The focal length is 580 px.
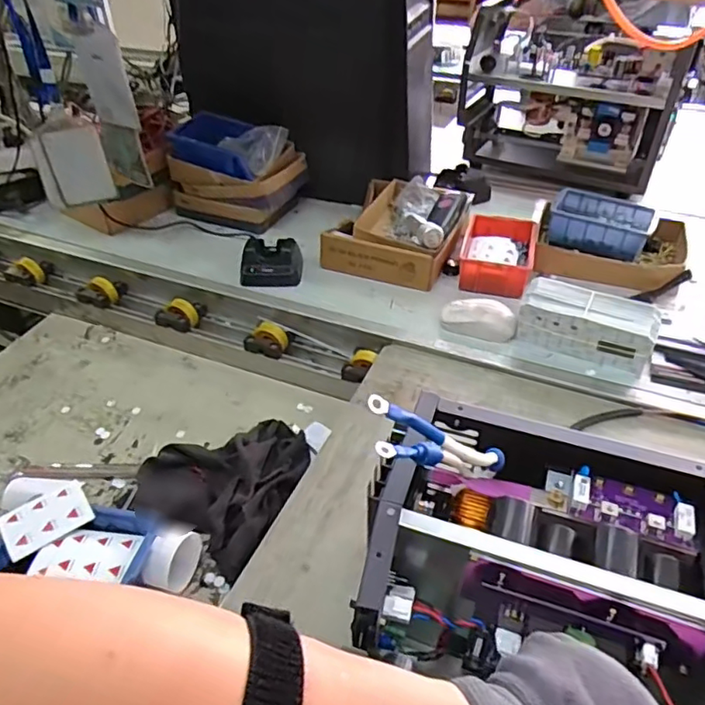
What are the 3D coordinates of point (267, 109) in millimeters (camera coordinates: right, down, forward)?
(-136, -388, 927)

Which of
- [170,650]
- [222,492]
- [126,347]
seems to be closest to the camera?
[170,650]

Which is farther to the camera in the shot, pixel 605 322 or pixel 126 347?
pixel 126 347

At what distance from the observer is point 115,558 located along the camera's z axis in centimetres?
55.4

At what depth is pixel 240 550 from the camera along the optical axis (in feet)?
1.883

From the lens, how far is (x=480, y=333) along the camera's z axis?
72.0 cm

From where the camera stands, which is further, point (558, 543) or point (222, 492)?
point (222, 492)

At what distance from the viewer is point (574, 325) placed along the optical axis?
25.67 inches

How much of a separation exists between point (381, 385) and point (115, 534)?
321 mm

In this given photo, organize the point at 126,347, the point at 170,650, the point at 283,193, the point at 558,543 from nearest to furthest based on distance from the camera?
the point at 170,650
the point at 558,543
the point at 126,347
the point at 283,193

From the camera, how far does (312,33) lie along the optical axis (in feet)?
2.800

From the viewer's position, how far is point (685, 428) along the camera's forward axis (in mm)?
616

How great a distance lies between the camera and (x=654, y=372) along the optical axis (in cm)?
68.6

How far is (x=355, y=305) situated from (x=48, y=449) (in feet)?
1.409

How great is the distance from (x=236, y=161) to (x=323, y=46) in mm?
212

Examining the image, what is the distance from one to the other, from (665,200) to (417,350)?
66.0 centimetres

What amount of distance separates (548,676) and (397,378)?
464 millimetres

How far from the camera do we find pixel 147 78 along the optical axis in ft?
3.801

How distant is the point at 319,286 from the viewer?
82.2cm

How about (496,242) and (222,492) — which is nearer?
(222,492)

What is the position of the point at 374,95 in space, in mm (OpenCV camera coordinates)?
(35, -396, 891)

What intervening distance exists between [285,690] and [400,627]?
162 mm

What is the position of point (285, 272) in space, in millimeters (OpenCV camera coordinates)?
(-96, -114, 825)
